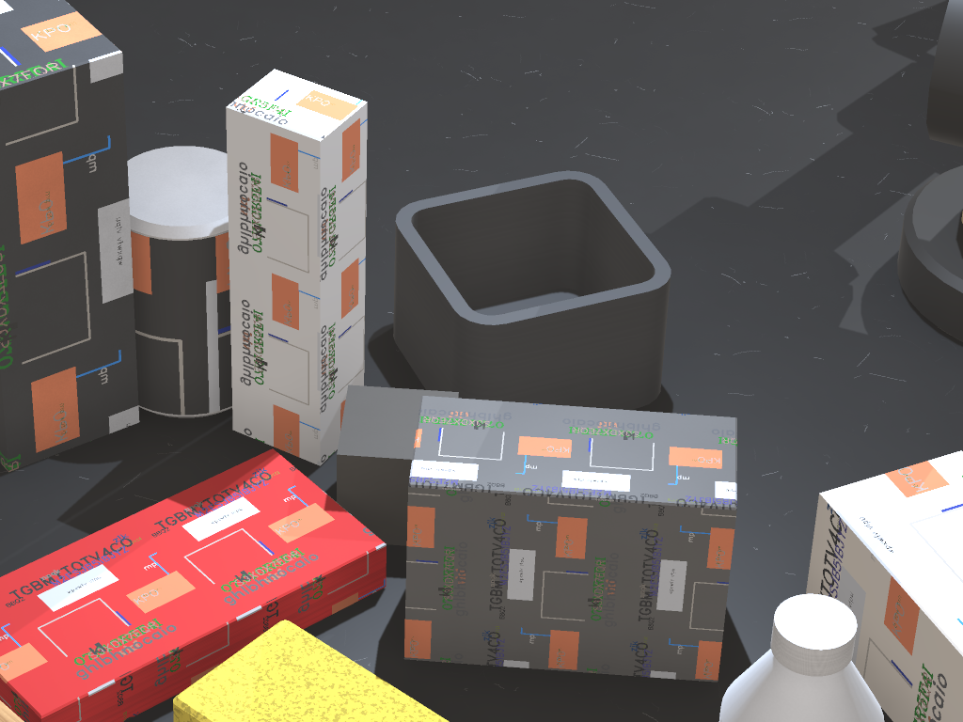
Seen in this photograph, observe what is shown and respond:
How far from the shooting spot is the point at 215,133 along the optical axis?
1.60 meters

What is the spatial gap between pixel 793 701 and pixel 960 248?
1.497 feet

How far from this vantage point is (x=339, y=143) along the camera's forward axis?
1290 millimetres

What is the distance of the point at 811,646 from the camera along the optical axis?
1.07m

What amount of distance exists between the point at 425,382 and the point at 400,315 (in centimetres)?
3.7

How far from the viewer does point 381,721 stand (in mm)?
1209

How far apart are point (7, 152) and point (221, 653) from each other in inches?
9.13

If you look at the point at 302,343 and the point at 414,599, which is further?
the point at 302,343

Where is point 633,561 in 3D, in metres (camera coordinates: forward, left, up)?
(1.238, -0.063, -0.083)

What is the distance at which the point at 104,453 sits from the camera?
1385 millimetres

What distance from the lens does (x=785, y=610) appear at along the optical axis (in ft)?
3.55

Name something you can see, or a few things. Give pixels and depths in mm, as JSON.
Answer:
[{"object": "bin", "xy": [525, 269], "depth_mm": 1480}]

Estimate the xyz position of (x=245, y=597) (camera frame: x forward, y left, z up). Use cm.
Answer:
(127.0, 10.0, -10.1)

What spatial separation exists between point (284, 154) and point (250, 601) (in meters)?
0.19

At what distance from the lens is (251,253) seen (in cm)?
133.2

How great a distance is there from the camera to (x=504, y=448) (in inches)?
48.92

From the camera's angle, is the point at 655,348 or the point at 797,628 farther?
the point at 655,348
